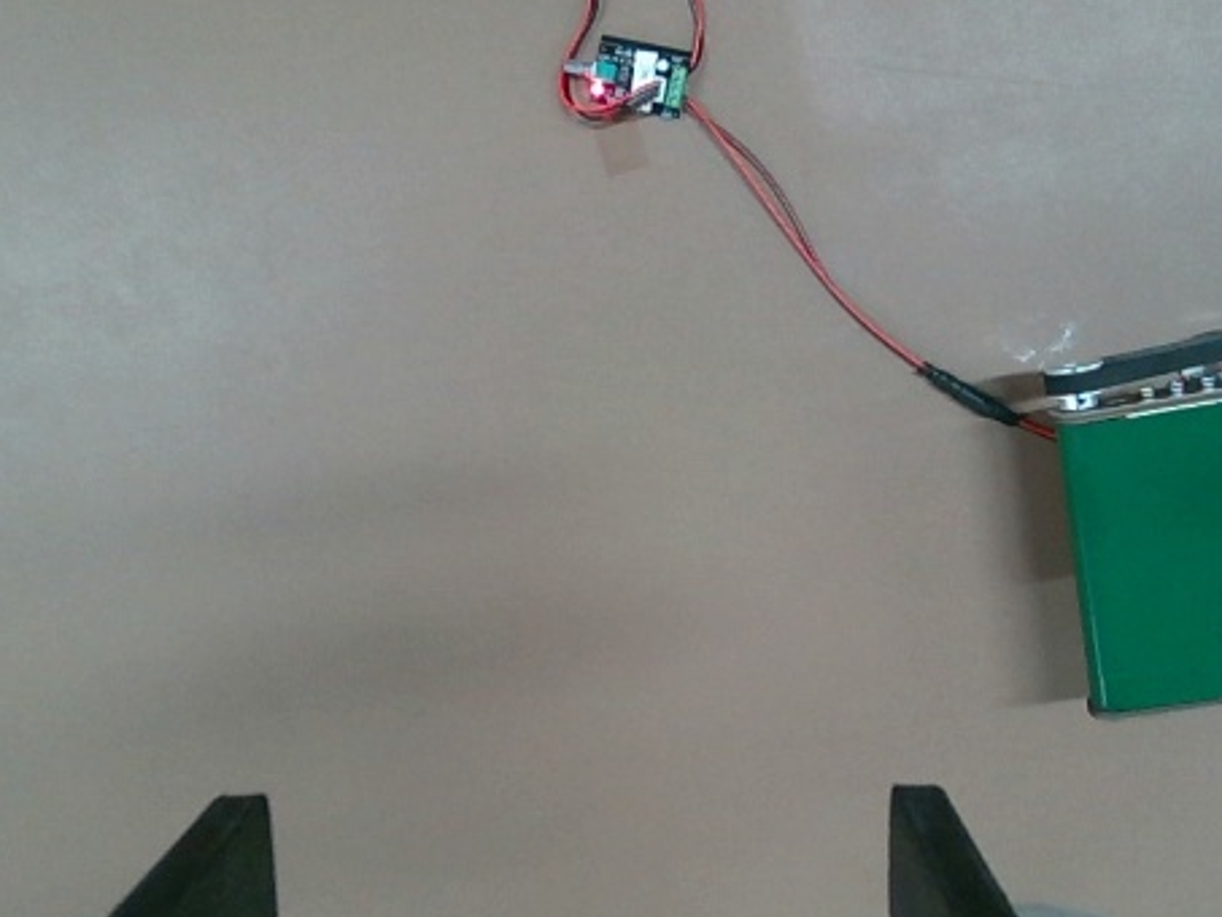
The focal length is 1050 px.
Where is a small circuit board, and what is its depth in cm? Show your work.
Position in the image: (629, 63)
Edges: (592, 67), (687, 86)
Size in the image = √((687 - 592)² + (86 - 67)²) = 97 px
Real size ≈ 5.1 cm
Depth = focal length × real size / size in the image = 1050 × 5.1 / 97 = 55.2 cm
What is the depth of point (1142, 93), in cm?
53.8
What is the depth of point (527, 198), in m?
0.569
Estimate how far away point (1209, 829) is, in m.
0.597
